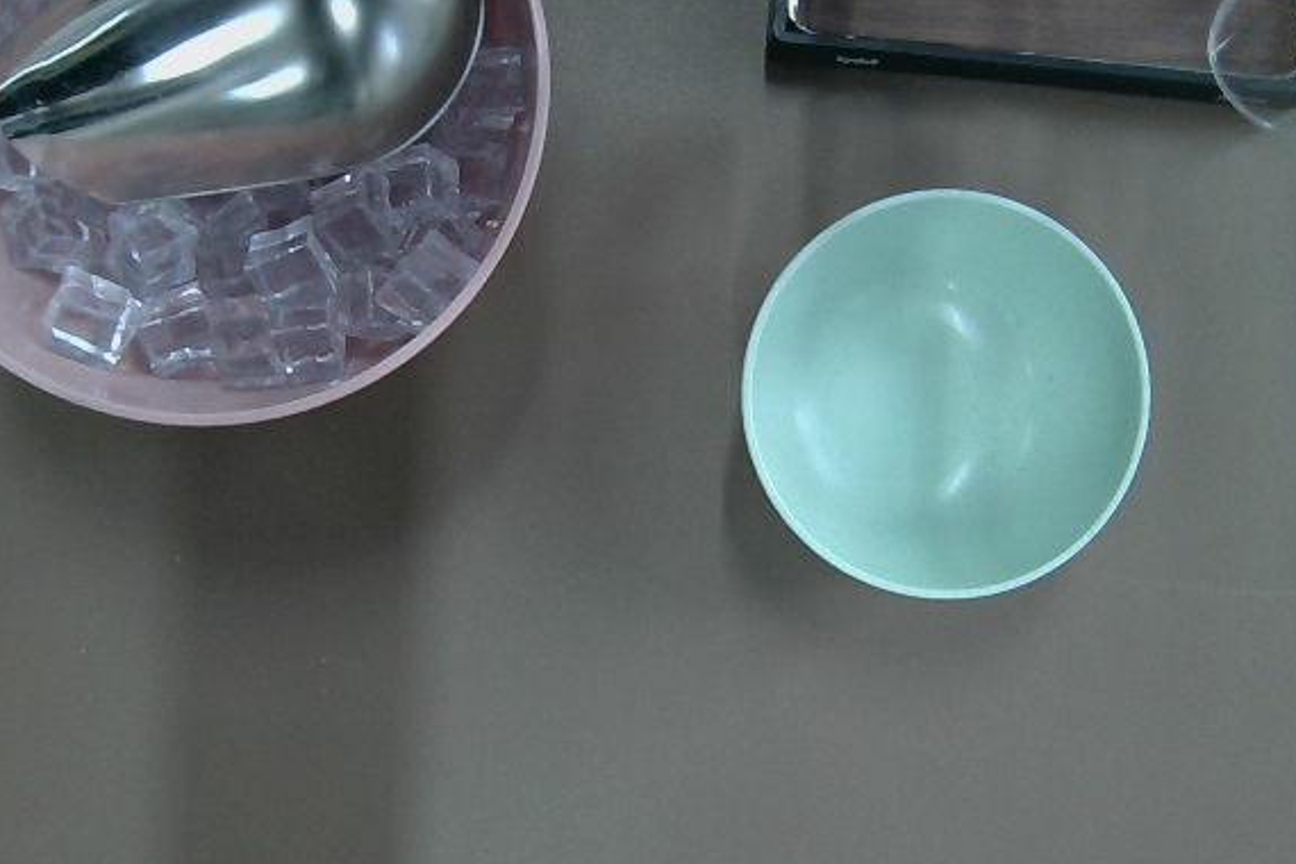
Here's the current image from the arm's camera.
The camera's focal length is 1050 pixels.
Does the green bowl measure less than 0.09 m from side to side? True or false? false
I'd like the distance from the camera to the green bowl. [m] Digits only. 0.395
